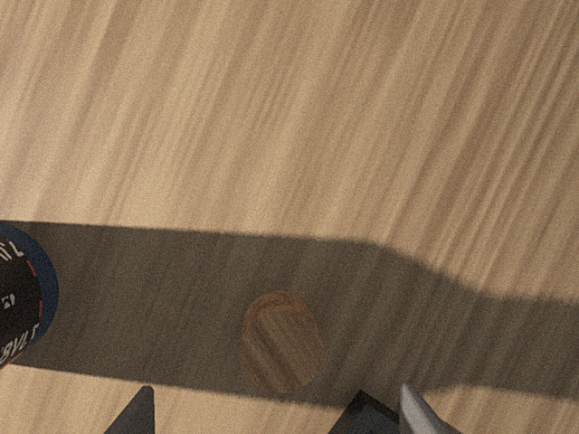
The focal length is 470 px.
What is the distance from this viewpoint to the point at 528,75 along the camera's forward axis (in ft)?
0.638

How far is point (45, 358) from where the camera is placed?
0.195 m

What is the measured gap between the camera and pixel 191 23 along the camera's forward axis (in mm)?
185

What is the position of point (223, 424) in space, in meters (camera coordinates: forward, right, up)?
(0.202, -0.029, -0.089)

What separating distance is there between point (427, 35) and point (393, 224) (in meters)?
0.078

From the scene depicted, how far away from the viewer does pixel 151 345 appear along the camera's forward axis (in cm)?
19.7

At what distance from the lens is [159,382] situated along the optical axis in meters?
0.199

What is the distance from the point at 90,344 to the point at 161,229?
0.057 meters

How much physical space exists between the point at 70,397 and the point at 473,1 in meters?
0.233

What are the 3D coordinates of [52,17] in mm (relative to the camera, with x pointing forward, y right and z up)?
(182, -92, 77)

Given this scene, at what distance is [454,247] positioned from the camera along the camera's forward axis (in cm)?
20.0

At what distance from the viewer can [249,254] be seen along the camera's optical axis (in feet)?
0.641

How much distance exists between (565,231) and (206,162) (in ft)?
0.510

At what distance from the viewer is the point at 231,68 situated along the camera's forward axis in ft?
0.616

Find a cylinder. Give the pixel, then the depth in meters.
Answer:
[280,343], 0.169 meters
